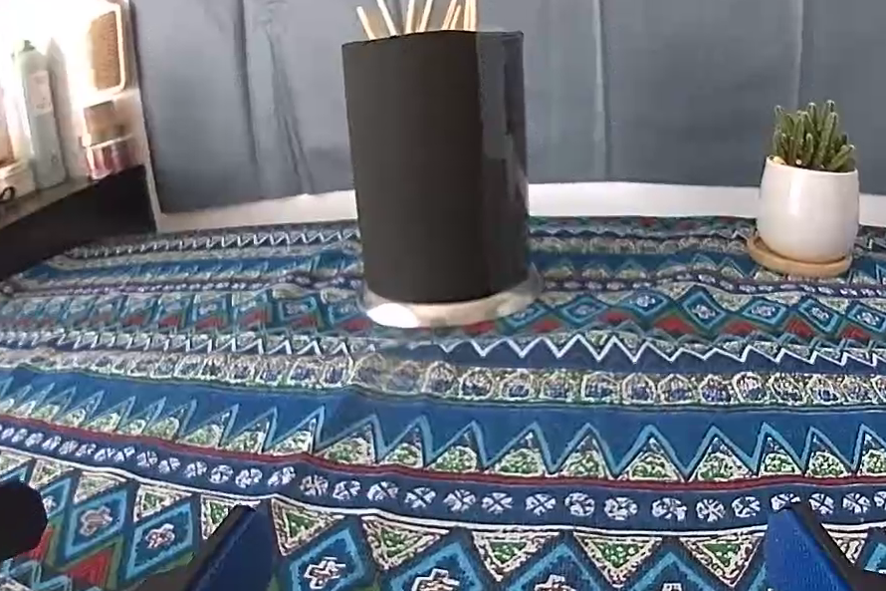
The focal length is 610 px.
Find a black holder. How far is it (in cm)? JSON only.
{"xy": [438, 100], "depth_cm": 30.1}
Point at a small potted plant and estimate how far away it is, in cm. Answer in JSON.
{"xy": [808, 207], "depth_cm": 38.0}
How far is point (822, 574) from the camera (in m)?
0.084
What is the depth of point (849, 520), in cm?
18.7
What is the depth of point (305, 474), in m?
0.228
